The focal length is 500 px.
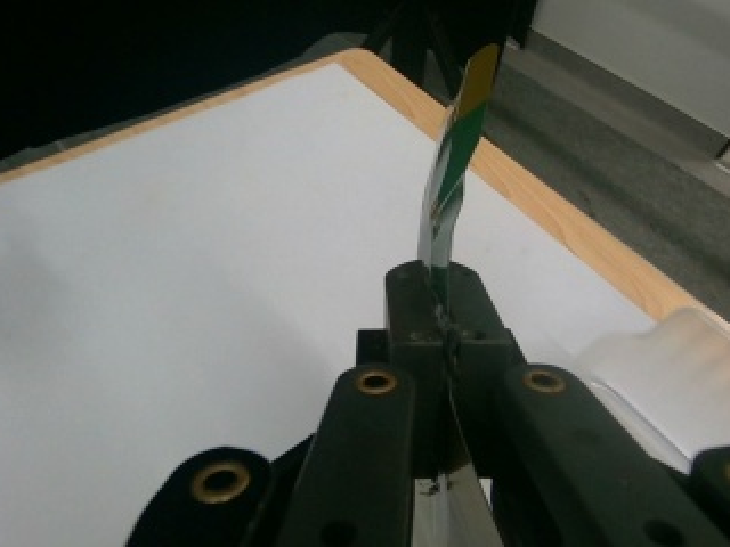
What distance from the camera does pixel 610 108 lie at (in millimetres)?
1548

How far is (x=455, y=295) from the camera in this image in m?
0.096

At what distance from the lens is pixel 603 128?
58.61 inches

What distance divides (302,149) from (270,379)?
225mm

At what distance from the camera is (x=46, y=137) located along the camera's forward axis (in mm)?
1205

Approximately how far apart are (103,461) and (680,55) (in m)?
1.657

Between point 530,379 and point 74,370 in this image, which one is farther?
point 74,370

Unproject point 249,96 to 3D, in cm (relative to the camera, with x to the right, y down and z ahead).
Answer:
(-11.5, -17.7, 49.9)

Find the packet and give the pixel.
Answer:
[452,160]

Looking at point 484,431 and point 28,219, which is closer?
point 484,431

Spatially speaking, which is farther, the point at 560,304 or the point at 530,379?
the point at 560,304

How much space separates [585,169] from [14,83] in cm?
141.8

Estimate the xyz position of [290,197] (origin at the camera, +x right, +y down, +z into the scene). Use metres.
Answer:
(-0.062, -0.064, 0.419)

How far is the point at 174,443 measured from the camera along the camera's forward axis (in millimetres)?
299

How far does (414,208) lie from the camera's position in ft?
1.357

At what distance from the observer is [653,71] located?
4.729ft

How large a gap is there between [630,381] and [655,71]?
4.931ft

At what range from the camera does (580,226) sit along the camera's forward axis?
0.430m
